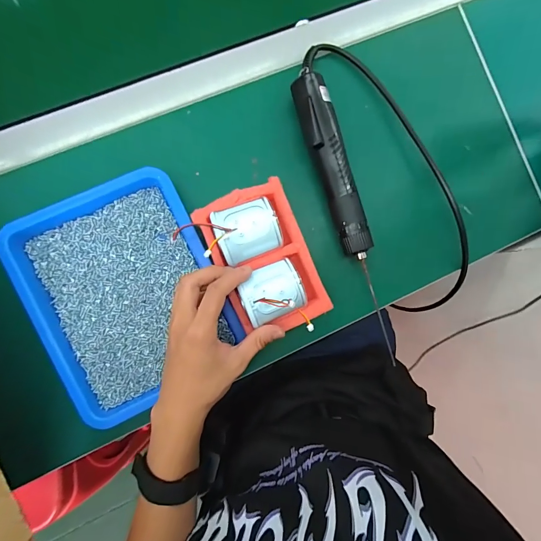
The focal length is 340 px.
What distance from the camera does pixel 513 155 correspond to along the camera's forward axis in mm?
410

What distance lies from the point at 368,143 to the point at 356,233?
0.127 meters

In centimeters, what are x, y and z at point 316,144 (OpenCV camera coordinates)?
(4.8, -12.9, 35.4)

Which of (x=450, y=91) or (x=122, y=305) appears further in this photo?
(x=450, y=91)

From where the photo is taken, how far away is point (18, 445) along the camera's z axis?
0.358 meters

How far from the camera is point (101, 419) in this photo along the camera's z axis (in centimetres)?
33.8

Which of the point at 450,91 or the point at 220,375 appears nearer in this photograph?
the point at 220,375

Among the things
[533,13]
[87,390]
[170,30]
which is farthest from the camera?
[170,30]

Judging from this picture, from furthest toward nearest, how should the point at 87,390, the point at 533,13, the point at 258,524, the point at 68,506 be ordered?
the point at 68,506
the point at 533,13
the point at 87,390
the point at 258,524

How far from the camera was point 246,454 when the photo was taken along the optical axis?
1.214 feet

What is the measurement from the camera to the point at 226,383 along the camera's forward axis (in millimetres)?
303

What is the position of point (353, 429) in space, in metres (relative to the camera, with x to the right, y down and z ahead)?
(0.091, 0.173, 0.363)

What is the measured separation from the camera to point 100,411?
344 millimetres

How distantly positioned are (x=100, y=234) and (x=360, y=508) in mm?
341

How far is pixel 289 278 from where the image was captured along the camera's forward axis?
12.67 inches

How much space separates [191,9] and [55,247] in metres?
0.607

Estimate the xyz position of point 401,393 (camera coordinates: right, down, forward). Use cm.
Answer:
(16.6, 15.6, 42.0)

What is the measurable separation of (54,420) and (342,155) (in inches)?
16.58

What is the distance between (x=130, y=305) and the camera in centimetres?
35.8

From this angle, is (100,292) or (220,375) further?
(100,292)

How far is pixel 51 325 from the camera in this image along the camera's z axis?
1.129 ft

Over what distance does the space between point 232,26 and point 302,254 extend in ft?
2.219

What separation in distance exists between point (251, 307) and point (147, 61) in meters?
0.613
